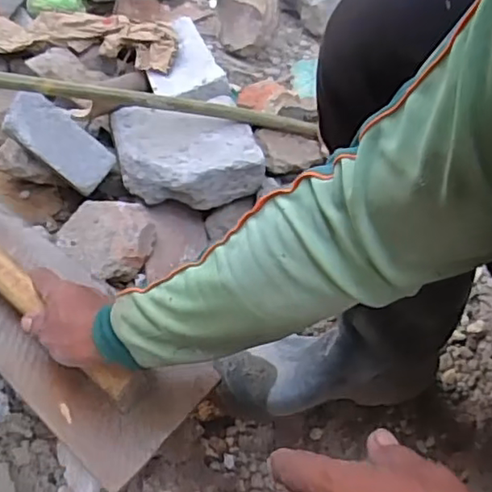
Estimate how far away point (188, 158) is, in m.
0.835
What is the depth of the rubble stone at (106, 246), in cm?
83.1
